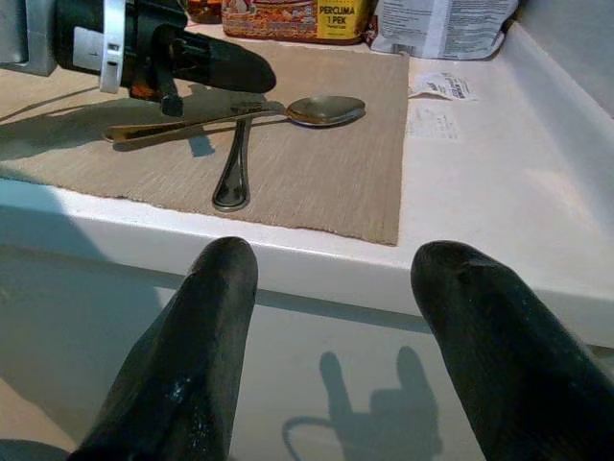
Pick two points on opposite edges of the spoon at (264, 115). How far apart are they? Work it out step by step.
Real size ≈ 19.8 cm
Endpoints: (105, 130), (364, 107)
Apparent size = √((364 − 105)² + (130 − 107)²) = 260 px
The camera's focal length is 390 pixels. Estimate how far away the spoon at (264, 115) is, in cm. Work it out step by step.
Depth = focal length × real size ÷ apparent size = 390 × 19.8 ÷ 260 = 29.7 cm
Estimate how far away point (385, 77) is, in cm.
38.8
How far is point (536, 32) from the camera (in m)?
0.380
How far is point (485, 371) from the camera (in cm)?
6.9
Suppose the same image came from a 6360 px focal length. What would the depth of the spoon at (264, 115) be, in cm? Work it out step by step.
Depth = focal length × real size ÷ apparent size = 6360 × 19.8 ÷ 260 = 484.3 cm
